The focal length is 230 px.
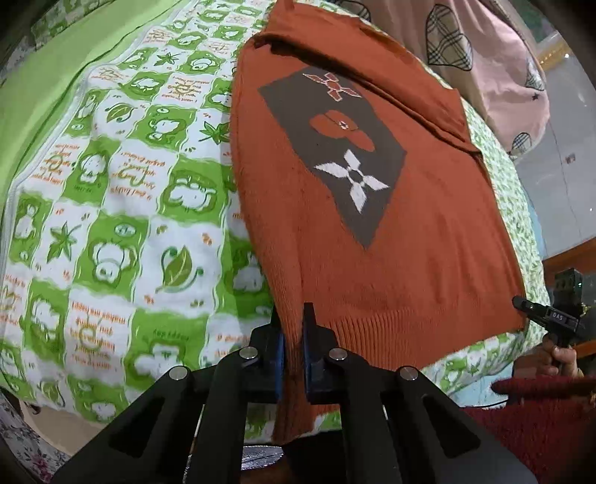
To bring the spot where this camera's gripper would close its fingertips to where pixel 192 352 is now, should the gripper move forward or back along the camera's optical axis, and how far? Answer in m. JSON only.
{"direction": "back", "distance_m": 0.027}

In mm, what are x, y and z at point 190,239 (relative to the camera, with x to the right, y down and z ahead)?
(-57, -6, 120)

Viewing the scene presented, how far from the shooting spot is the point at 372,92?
257 mm

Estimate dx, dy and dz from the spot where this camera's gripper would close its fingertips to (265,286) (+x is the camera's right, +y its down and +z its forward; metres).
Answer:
(-0.016, -0.014, 0.000)

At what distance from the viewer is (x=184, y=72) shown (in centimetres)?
15.0

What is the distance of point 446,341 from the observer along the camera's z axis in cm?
17.4

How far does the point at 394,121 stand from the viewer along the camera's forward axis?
250mm

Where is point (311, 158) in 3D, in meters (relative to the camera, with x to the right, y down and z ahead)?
(0.015, -0.073, 0.173)

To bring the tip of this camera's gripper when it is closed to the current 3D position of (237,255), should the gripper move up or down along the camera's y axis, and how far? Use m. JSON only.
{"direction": "up", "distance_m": 0.032}

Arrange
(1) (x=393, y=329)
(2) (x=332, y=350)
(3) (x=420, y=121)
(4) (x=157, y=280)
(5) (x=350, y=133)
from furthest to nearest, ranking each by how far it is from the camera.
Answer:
(3) (x=420, y=121)
(5) (x=350, y=133)
(1) (x=393, y=329)
(4) (x=157, y=280)
(2) (x=332, y=350)

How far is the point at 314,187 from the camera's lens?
0.544ft

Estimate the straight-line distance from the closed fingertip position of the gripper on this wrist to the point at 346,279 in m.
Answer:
0.045

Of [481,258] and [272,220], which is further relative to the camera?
[481,258]

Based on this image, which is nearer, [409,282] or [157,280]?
[157,280]

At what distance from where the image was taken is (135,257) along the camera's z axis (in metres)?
0.104

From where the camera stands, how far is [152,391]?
5.4cm

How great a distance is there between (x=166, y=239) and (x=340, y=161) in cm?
14.9

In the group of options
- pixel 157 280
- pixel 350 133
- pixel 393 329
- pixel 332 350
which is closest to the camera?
pixel 332 350

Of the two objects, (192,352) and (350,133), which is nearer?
(192,352)

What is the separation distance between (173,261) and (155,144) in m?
0.084

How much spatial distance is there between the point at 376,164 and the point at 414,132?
133mm

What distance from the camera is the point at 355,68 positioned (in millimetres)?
238

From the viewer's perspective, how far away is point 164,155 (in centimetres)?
12.6

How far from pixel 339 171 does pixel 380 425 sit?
176 millimetres

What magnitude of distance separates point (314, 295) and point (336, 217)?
61 millimetres

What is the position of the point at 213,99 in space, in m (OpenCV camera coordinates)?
(-0.067, -0.127, 0.155)

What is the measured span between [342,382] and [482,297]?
258 mm
